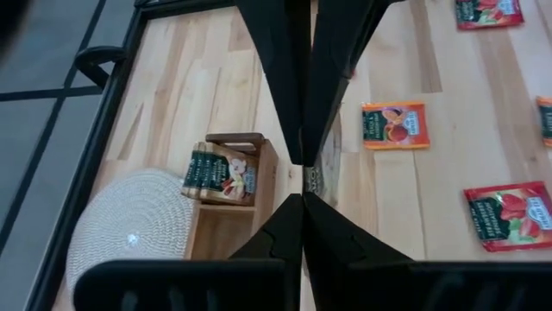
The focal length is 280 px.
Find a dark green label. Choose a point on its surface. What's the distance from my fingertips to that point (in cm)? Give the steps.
Where the fingertips would meet: pixel (303, 207), depth: about 11.0 cm
Dark green label: pixel (486, 208), depth: about 28.8 cm
Forward = object depth - fingertip depth = 28.8 - 11.0 = 17.8 cm
Right of the fingertips: about 20.7 cm
Down from the fingertips: about 3.3 cm
Distance = sqrt(forward^2 + right^2 + down^2) = sqrt(17.8^2 + 20.7^2 + 3.3^2) = 27.5 cm
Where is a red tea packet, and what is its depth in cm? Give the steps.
Pixel: (511, 212)
Opposite edges: (506, 185), (513, 250)
Apparent size = sqrt((513 - 506)^2 + (250 - 185)^2) = 65 px
Actual size: about 6.5 cm
Distance = focal length * actual size / apparent size = 280 * 6.5 / 65 = 28.0 cm
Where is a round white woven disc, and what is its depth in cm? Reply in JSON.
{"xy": [133, 225], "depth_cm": 36.8}
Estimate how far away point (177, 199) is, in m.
0.366
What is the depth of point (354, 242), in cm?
6.7
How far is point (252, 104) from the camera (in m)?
0.410
